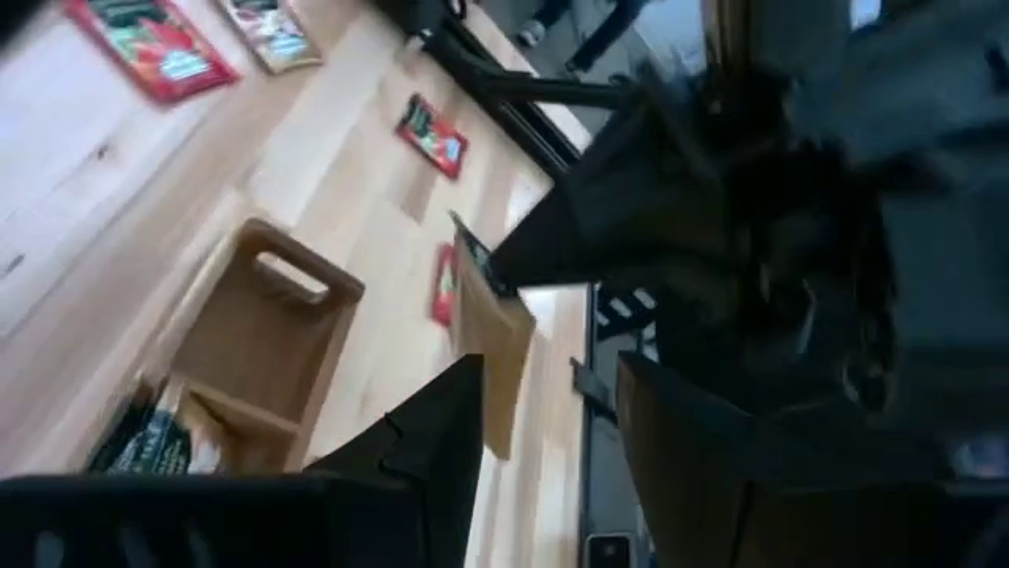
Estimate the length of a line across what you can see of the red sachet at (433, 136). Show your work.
Physical size ≈ 7.0 cm
Opposite edges: (405, 112), (461, 160)
Size in pixels = √((461 - 405)² + (160 - 112)²) = 74 px
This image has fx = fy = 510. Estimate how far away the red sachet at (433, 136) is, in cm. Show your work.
Depth = focal length · physical size / size in pixels = 510 · 7.0 / 74 = 48.2 cm
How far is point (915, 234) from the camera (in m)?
0.12
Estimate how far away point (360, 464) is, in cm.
6.2
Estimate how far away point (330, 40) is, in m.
0.43
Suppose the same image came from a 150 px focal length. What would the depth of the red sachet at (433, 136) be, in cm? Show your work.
Depth = focal length · physical size / size in pixels = 150 · 7.0 / 74 = 14.2 cm
